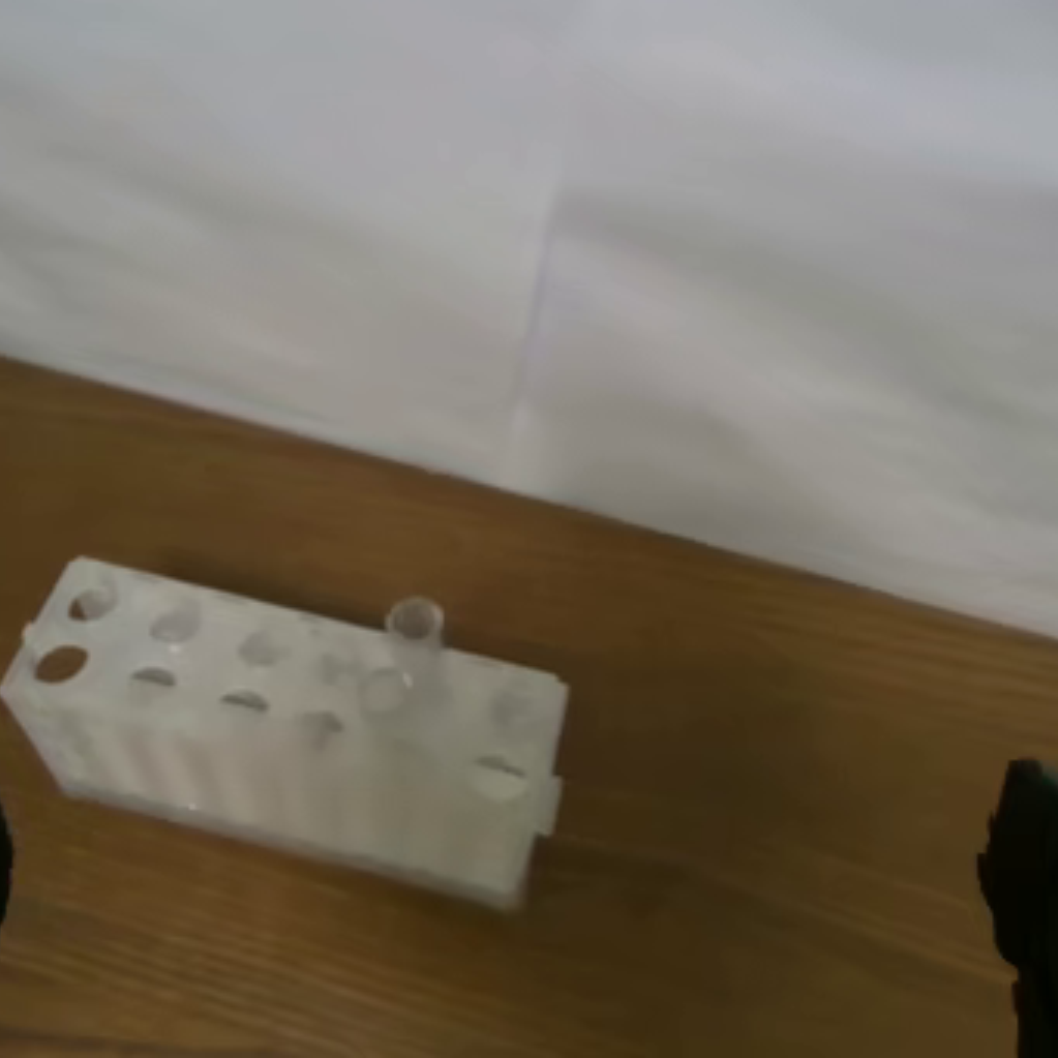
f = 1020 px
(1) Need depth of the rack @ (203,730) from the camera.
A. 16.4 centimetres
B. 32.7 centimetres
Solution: B
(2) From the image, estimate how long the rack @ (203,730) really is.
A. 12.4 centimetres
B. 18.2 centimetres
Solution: B
